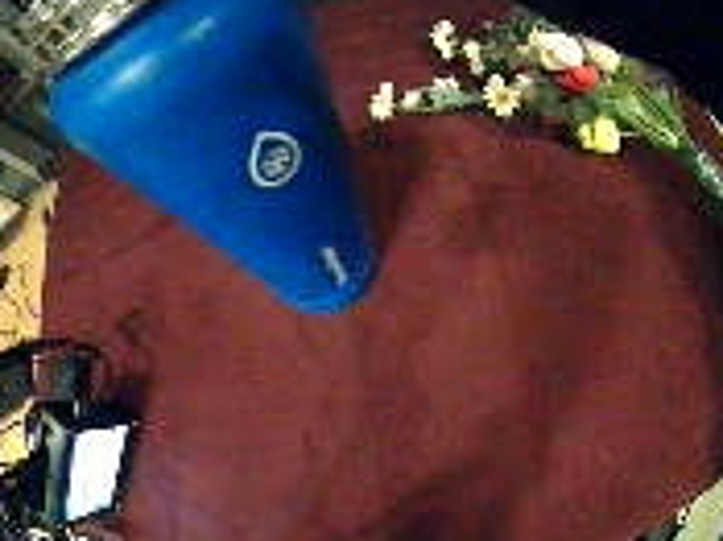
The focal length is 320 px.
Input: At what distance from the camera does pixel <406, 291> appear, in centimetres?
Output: Around 27.0cm.
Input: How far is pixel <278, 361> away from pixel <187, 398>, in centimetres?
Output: Around 12.1cm.
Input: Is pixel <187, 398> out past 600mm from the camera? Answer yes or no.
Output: No.
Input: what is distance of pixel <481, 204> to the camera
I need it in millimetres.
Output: Around 277mm.
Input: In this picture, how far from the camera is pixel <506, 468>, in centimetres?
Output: Around 21.1cm.
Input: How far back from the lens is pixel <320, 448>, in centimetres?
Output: Around 24.7cm.
